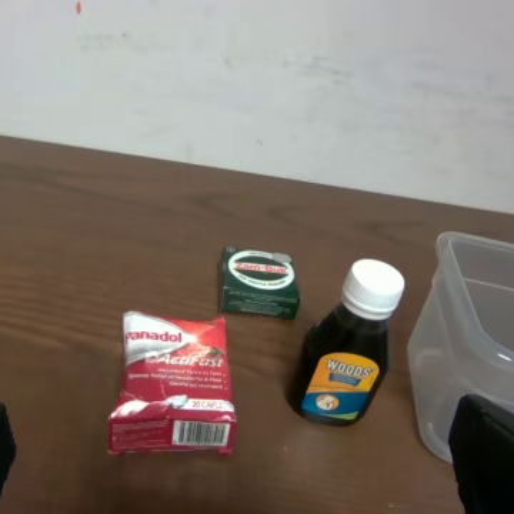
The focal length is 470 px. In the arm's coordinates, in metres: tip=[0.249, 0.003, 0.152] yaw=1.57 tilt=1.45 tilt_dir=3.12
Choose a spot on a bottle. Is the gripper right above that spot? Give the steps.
Bottle: pixel (341, 369)
Where the gripper would land: below the picture
Offset right in the picture ≈ 0.088 m
Offset up in the picture ≈ 0.128 m
Picture right, in the arm's axes = (cos(yaw), sin(yaw)) = (cos(1.57), sin(1.57)) = (0.001, 1.000)
Picture up, in the arm's axes = (-sin(yaw), cos(yaw)) = (-1.000, 0.001)
Move = offset right × picture right + offset up × picture up = 0.088 × (0.001, 1.000) + 0.128 × (-1.000, 0.001) = (-0.128, 0.088) m
New position = tip + move = (0.249, 0.003) + (-0.128, 0.088) = (0.121, 0.091) m
Distance to move = √((-0.128)² + 0.088²) = 0.155 m
Lined up (within 0.02 m)? 0.155 ≥ 0.02, so no
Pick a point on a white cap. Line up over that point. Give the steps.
White cap: pixel (374, 284)
Where the gripper would land: below the picture
Offset right in the picture ≈ 0.089 m
Offset up in the picture ≈ 0.132 m
Picture right, in the arm's axes = (cos(yaw), sin(yaw)) = (cos(1.57), sin(1.57)) = (0.001, 1.000)
Picture up, in the arm's axes = (-sin(yaw), cos(yaw)) = (-1.000, 0.001)
Move = offset right × picture right + offset up × picture up = 0.089 × (0.001, 1.000) + 0.132 × (-1.000, 0.001) = (-0.132, 0.089) m
New position = tip + move = (0.249, 0.003) + (-0.132, 0.089) = (0.117, 0.092) m
Distance to move = √((-0.132)² + 0.089²) = 0.159 m
Lined up before the move (within 0.02 m)? 0.159 ≥ 0.02, so no
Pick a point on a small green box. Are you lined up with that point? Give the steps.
Small green box: pixel (260, 290)
Where the gripper would land: below the picture
Offset right in the picture ≈ 0.053 m
Offset up in the picture ≈ 0.233 m
Picture right, in the arm's axes = (cos(yaw), sin(yaw)) = (cos(1.57), sin(1.57)) = (0.001, 1.000)
Picture up, in the arm's axes = (-sin(yaw), cos(yaw)) = (-1.000, 0.001)
Move = offset right × picture right + offset up × picture up = 0.053 × (0.001, 1.000) + 0.233 × (-1.000, 0.001) = (-0.233, 0.053) m
New position = tip + move = (0.249, 0.003) + (-0.233, 0.053) = (0.016, 0.056) m
Distance to move = √((-0.233)² + 0.053²) = 0.239 m
Lined up (within 0.02 m)? 0.239 ≥ 0.02, so no
